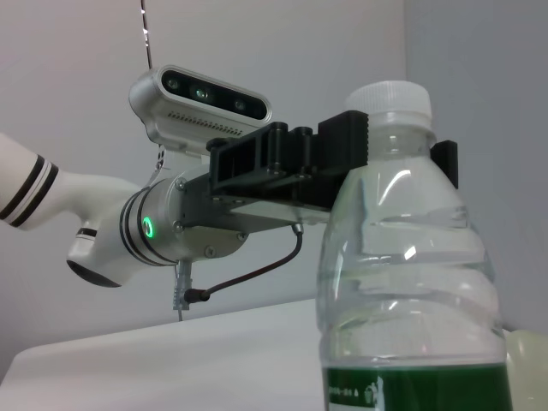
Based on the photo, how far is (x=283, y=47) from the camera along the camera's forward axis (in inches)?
30.37

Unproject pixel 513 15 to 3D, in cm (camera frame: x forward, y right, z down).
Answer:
(60.9, 27.1, -22.2)

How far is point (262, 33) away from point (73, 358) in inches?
20.19

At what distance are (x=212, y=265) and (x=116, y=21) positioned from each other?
363mm

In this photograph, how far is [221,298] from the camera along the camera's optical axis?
79.2 centimetres

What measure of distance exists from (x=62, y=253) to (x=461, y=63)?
0.601 m

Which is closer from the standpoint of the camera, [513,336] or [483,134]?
[513,336]

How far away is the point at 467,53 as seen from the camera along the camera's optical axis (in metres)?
0.696

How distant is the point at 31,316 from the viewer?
711 mm

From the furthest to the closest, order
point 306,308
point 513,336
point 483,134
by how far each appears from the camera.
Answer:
point 306,308, point 483,134, point 513,336

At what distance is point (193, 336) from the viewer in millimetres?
706

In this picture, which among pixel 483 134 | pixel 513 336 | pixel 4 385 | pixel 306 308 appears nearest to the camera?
pixel 513 336

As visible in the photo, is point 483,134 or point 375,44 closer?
point 483,134

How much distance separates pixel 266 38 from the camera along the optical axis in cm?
76.1

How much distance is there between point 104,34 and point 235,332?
0.433 metres

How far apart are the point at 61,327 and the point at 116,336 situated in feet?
0.250

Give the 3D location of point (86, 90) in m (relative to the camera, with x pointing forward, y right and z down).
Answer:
(0.687, -0.253, -0.153)

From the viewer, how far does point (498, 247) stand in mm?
679

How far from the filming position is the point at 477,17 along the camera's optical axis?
0.670 metres

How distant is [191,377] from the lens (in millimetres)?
586

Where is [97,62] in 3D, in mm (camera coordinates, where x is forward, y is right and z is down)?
(686, -240, -190)

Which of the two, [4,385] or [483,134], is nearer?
[4,385]

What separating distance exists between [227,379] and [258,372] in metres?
0.036
